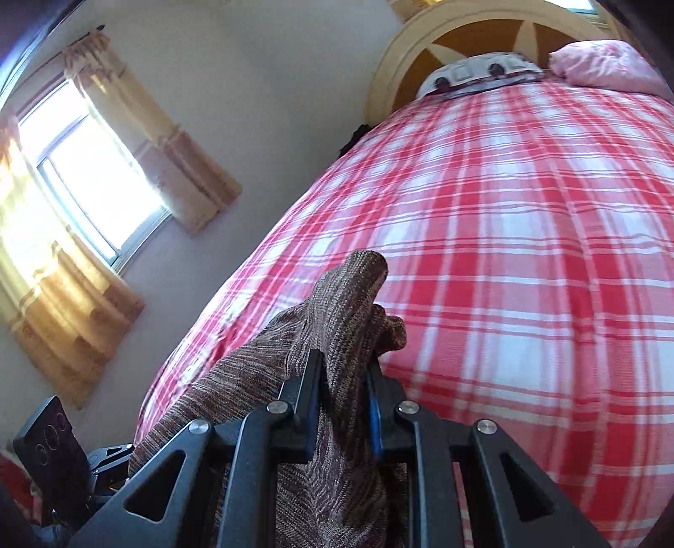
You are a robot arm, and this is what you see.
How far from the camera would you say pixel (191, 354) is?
Around 47.2 centimeters.
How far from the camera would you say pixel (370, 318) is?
Around 11.7 centimeters.
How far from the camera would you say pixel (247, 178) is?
Around 140.3 centimeters.
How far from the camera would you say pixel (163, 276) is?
Around 113.1 centimeters.
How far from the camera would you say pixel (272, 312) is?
Around 40.3 centimeters.
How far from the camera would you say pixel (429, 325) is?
Around 22.2 centimeters.
